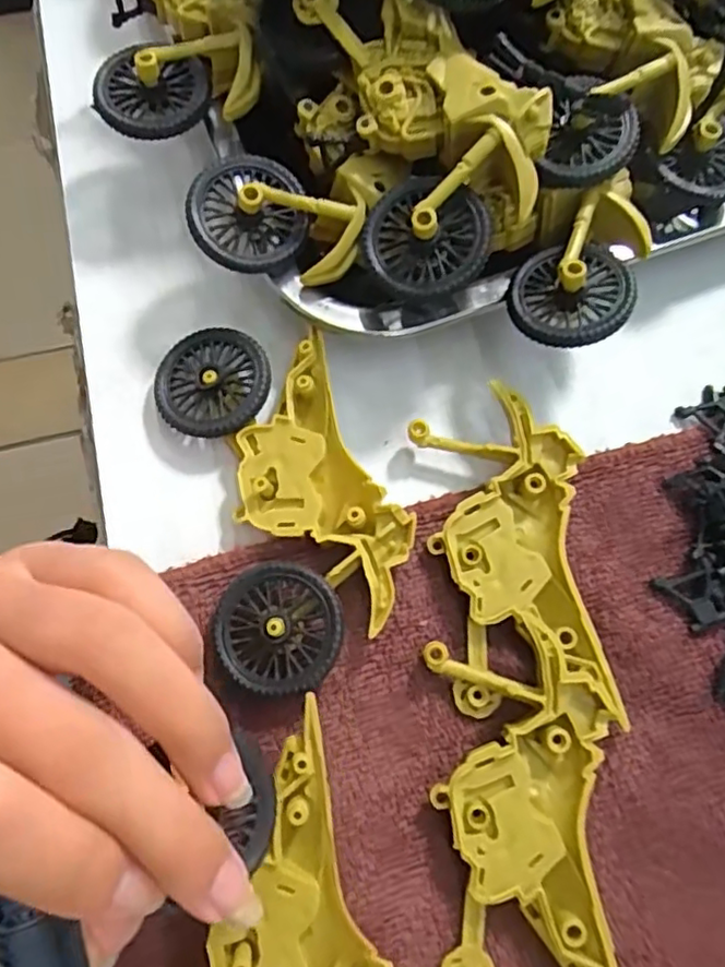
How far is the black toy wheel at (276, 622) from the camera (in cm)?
19.6
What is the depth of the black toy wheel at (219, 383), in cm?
22.2
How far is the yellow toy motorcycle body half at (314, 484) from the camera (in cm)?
20.9
